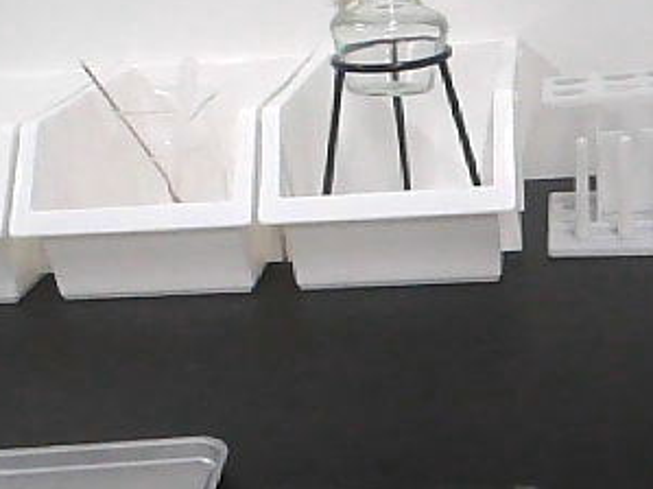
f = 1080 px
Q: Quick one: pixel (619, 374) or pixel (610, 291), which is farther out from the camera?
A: pixel (610, 291)
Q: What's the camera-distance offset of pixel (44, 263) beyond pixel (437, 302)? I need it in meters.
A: approx. 0.107 metres
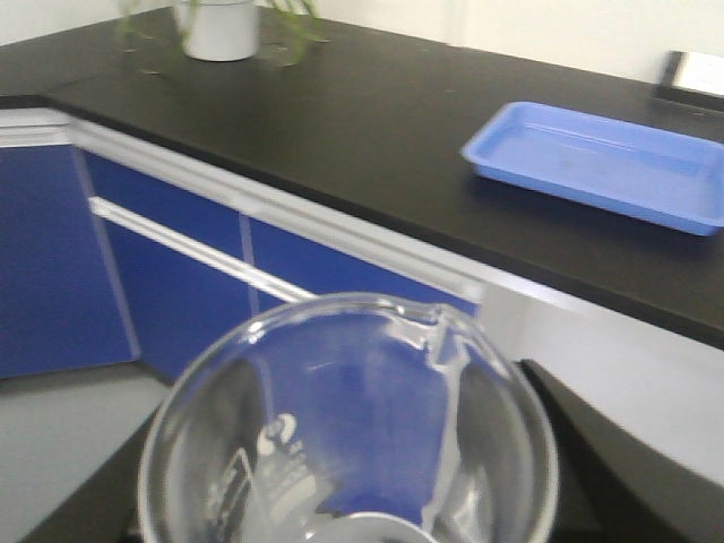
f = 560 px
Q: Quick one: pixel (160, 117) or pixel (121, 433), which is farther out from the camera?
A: pixel (121, 433)
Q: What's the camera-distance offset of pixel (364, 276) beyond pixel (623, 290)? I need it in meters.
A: approx. 0.209 metres
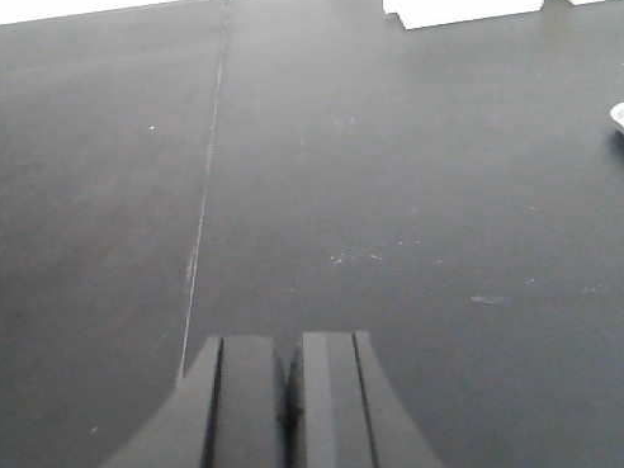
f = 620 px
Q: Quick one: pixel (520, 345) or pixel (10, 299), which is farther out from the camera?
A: pixel (10, 299)
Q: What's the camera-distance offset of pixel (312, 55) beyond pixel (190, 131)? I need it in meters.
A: approx. 0.094 metres
